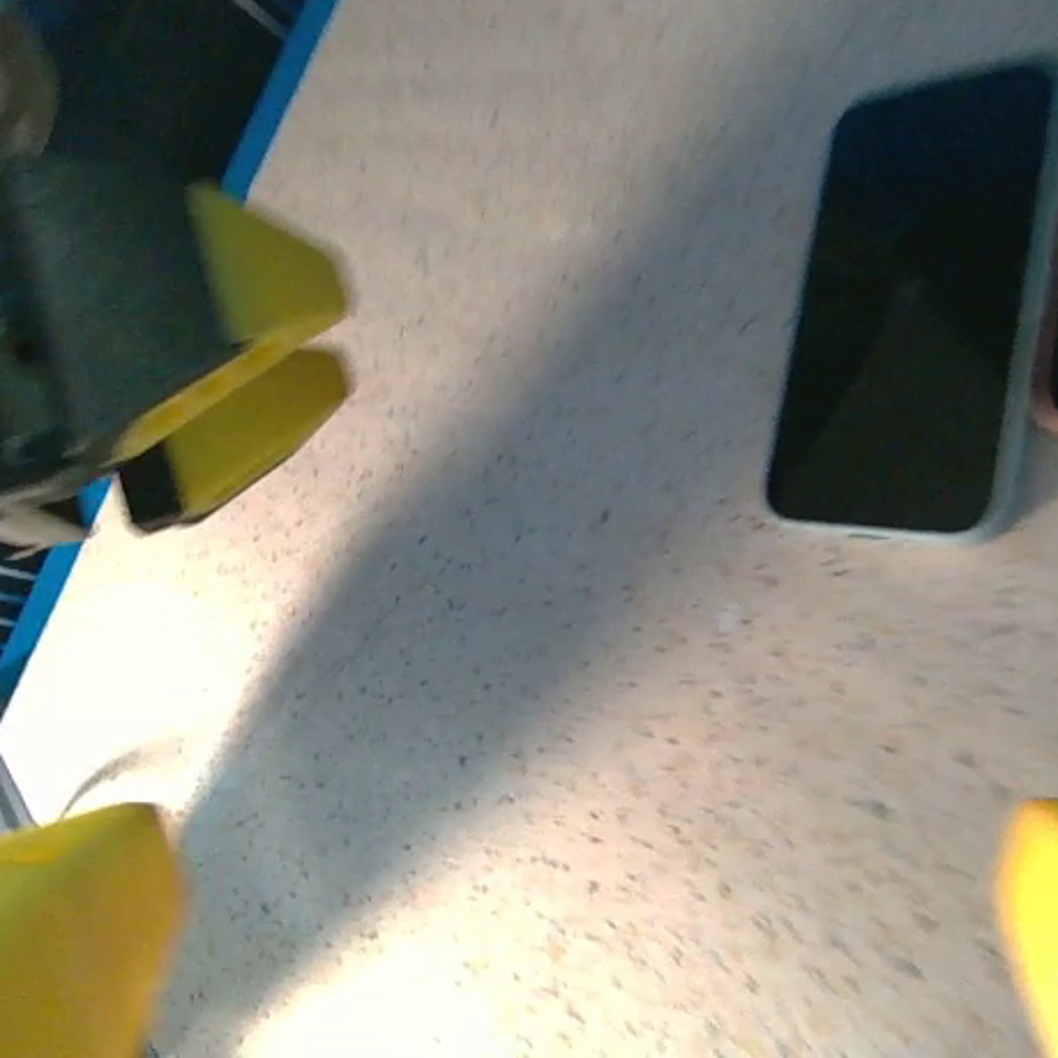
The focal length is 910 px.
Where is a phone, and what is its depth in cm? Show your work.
Position in the image: (902, 425)
Edge pixels: (808, 276), (1041, 313)
Span in the image = sqrt((1041 - 808)**2 + (313 - 276)**2) = 236 px
Physical span ~ 7.2 cm
Distance from the camera = focal length * physical span / span in the image = 910 * 7.2 / 236 = 27.8 cm
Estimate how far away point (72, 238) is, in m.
0.172
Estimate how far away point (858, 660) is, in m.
0.255
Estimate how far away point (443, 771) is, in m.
0.339
